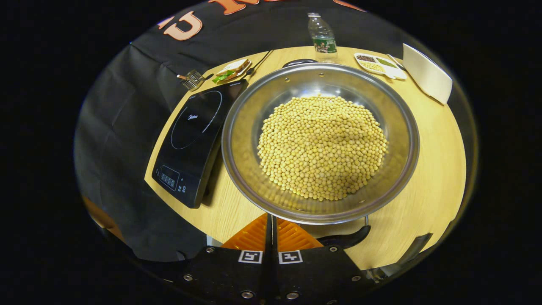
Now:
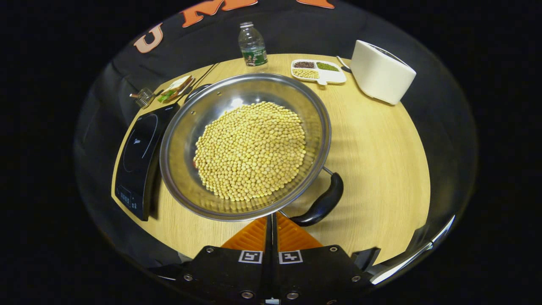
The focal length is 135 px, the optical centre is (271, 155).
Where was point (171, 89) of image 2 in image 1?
[228, 70]
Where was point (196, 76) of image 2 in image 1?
[252, 61]
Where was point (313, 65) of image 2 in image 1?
[374, 60]
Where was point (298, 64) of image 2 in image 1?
[360, 57]
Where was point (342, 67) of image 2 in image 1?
[397, 65]
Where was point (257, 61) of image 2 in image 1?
[330, 49]
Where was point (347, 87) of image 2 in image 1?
[407, 83]
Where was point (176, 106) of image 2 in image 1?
[244, 83]
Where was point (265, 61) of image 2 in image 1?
[335, 50]
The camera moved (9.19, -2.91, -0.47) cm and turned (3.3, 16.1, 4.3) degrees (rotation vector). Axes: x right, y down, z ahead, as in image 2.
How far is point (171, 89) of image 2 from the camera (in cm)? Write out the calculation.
Same point in image 1: (228, 70)
Lens distortion: too large to triangulate
Estimated depth ≈ 32.7 cm
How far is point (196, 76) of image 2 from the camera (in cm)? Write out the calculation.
Same point in image 1: (252, 61)
Lens distortion: too large to triangulate
Estimated depth ≈ 43.1 cm
